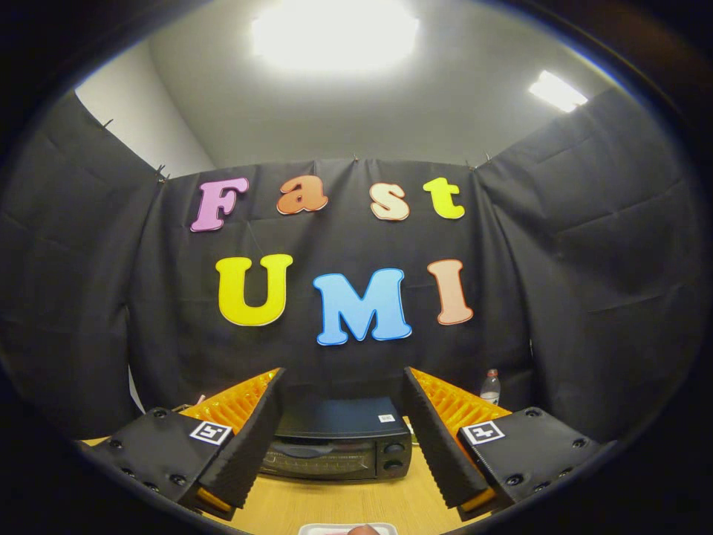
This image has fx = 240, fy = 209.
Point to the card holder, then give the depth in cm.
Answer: This photo doesn't show any card holder.
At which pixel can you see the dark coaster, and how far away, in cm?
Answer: There isn't a dark coaster in this view.
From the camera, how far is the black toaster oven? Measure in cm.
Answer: Measured from the camera, the black toaster oven is 31.5 centimeters away.
